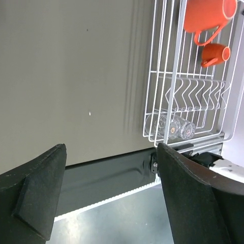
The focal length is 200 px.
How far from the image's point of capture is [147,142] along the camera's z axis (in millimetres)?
585

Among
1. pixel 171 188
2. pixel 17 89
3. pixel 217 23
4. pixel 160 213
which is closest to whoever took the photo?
pixel 171 188

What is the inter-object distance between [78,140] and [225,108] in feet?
1.94

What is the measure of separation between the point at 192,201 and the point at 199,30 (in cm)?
53.5

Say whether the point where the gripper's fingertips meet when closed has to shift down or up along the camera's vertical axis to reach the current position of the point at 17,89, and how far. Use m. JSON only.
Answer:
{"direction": "up", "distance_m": 0.079}

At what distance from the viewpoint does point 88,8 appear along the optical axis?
1.283ft

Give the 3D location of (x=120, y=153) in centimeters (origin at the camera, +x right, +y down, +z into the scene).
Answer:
(-0.4, 8.5, 53.5)

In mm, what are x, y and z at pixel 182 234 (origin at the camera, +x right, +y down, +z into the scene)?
(29, 55, 98)

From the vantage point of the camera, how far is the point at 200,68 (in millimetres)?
637

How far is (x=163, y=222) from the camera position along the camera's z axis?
731 millimetres

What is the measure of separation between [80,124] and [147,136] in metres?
0.20

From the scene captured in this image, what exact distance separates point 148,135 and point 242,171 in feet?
0.80

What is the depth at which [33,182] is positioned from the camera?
0.09 metres

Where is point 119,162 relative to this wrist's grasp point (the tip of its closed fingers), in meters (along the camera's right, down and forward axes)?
(0.000, 0.089, 0.387)

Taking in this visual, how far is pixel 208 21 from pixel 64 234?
0.62 meters

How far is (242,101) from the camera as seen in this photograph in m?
0.78

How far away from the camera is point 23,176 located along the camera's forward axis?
8.3 centimetres

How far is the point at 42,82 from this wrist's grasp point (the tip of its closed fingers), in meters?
0.28

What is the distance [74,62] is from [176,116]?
30.3 centimetres

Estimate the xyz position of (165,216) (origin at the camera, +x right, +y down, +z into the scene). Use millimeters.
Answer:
(160, 344, 729)

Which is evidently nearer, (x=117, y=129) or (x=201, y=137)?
(x=117, y=129)

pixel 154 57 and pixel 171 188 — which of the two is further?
pixel 154 57

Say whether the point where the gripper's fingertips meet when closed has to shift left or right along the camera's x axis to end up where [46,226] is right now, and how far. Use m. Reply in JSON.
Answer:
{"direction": "left", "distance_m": 0.032}

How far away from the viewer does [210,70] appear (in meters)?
0.67

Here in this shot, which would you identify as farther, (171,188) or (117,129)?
(117,129)

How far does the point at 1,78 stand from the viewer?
332 millimetres

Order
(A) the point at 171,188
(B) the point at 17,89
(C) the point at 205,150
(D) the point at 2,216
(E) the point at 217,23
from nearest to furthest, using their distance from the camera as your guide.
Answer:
(D) the point at 2,216
(A) the point at 171,188
(B) the point at 17,89
(E) the point at 217,23
(C) the point at 205,150
